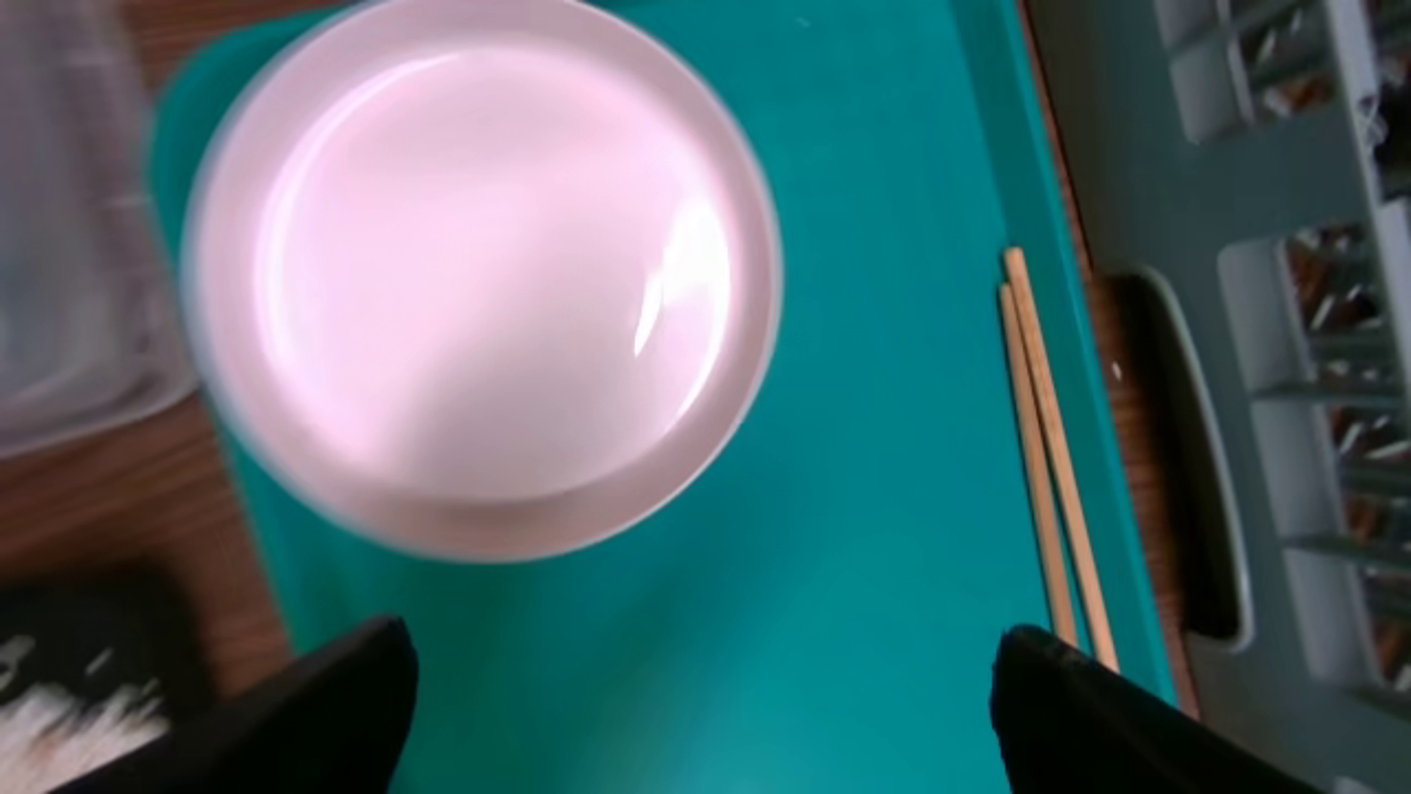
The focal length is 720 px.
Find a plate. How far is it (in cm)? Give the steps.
Position in the image: (486, 279)
Endpoints: (186, 281), (781, 281)
Apparent span = 781 − 186 = 595 px
True span ≈ 19.3 cm
Distance from the camera = focal length × true span / apparent span = 720 × 19.3 / 595 = 23.4 cm
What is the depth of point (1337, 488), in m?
0.23
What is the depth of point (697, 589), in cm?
27.2
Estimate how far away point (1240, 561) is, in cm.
26.3
